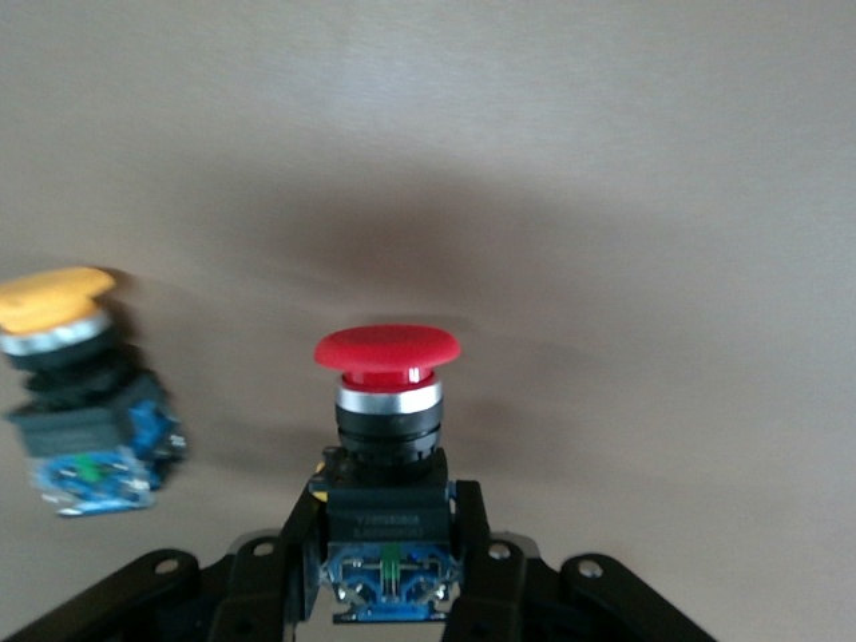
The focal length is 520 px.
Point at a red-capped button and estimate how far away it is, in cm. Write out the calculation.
Location: (391, 357)
Opposite edges: (319, 363), (459, 352)
Size in the image = sqrt((459 - 319)**2 + (363 - 352)**2) = 140 px
Actual size ~ 3.7 cm
Depth = focal length * actual size / size in the image = 520 * 3.7 / 140 = 13.7 cm
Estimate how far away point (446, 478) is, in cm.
13.7
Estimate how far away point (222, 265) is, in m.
0.175
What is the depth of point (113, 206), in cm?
16.8
